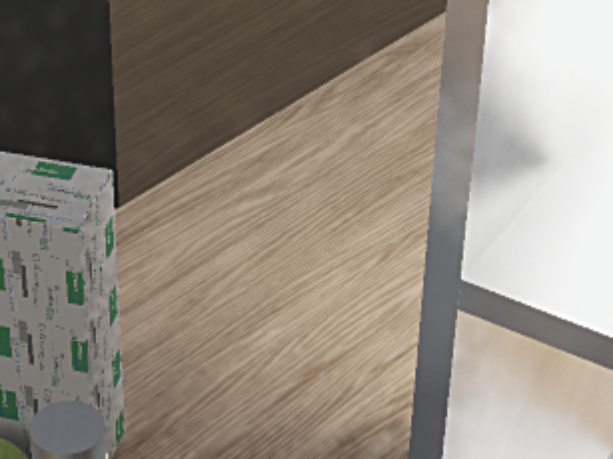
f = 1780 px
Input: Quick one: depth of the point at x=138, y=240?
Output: 129.3 centimetres
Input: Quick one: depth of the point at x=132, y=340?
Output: 120.6 centimetres
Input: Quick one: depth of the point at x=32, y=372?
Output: 104.0 centimetres
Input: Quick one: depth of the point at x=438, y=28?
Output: 153.4 centimetres
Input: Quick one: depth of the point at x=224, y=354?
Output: 119.8 centimetres
